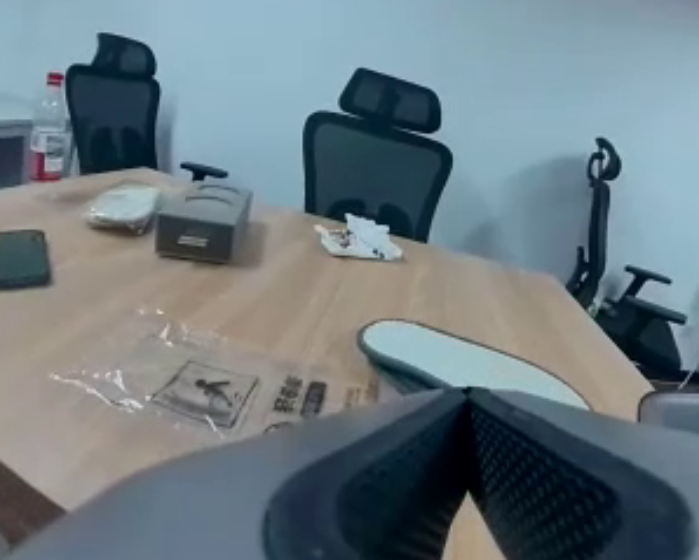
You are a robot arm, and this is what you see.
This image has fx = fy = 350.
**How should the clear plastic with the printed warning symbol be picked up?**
Pinch a raised fold of the thin plastic and lift it gently, since it is light and slippery.

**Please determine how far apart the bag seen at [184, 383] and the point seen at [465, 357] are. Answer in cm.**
Straight line: 28.1 cm.

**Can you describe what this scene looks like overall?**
A light wooden table stands in a room with pale walls, with black mesh office chairs around it. On the table are a dark phone-like object, a grey box, crumpled white material, clear plastic packaging and a pale flat object with a rounded end. A bottle with a red cap stands in the background on the left, and the gripper's grey jaws are in the foreground.

